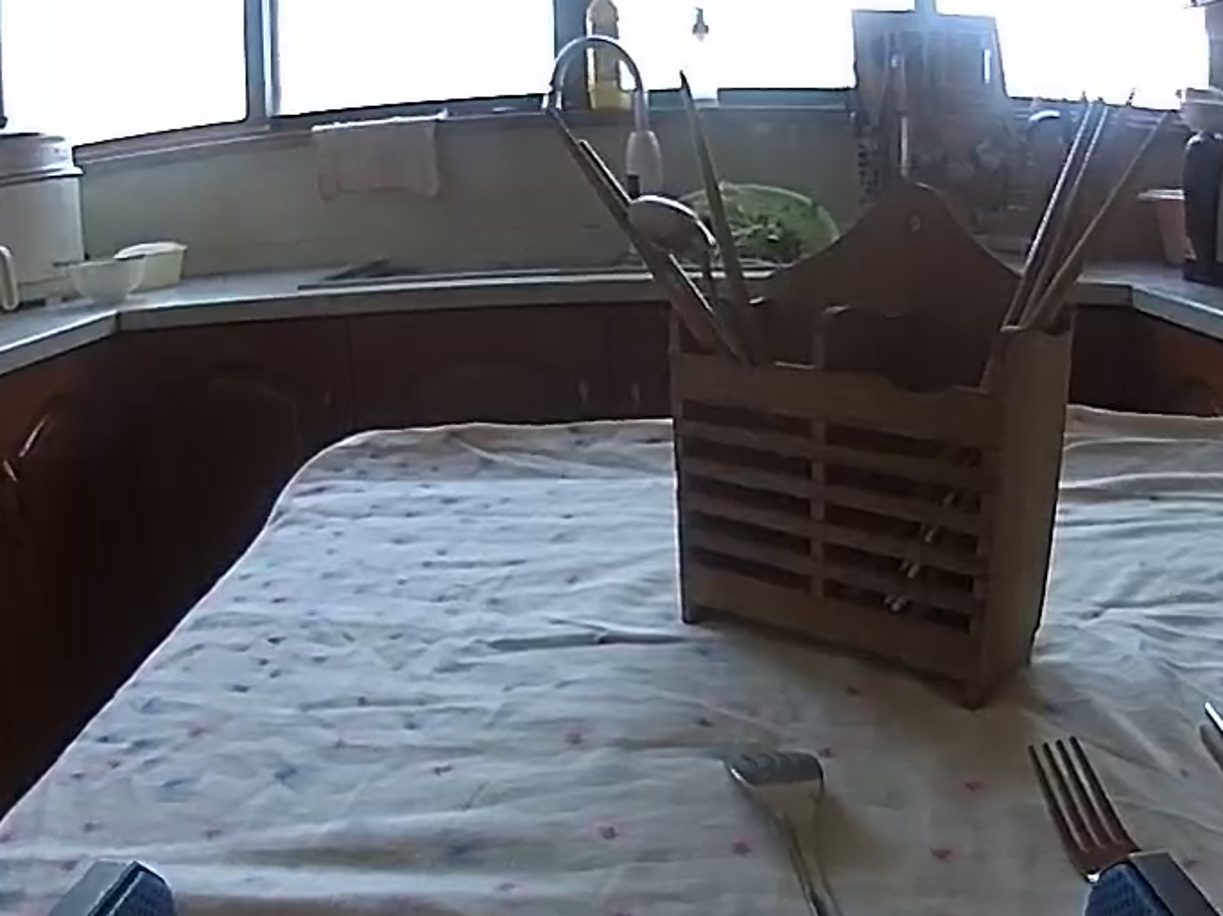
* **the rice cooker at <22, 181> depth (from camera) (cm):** 157.2
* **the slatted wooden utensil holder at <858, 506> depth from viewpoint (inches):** 15.8
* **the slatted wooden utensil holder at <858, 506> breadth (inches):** 6.1
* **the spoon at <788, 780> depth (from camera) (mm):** 335
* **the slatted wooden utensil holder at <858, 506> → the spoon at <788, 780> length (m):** 0.116
